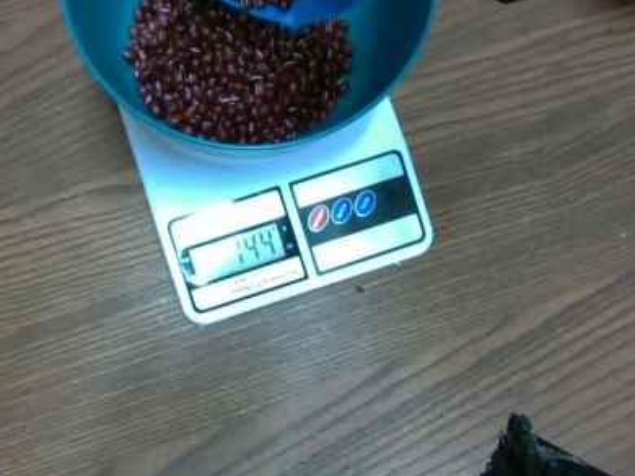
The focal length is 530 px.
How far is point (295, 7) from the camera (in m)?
0.283
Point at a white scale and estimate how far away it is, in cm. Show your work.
Location: (289, 219)
Opposite edges: (155, 220), (406, 143)
Apparent size = √((406 - 155)² + (220 - 143)²) = 263 px
Actual size ≈ 15.2 cm
Distance from the camera = focal length · actual size / apparent size = 530 · 15.2 / 263 = 30.6 cm
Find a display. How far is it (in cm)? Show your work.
Location: (241, 251)
Opposite edges: (194, 267), (281, 239)
Apparent size = √((281 - 194)² + (267 - 239)²) = 91 px
Actual size ≈ 5.2 cm
Distance from the camera = focal length · actual size / apparent size = 530 · 5.2 / 91 = 30.3 cm
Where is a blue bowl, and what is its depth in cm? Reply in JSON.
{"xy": [389, 15], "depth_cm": 26.9}
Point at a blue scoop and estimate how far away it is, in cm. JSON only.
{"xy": [321, 5], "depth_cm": 28.4}
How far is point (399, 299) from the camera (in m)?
0.320
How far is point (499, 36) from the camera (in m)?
0.337
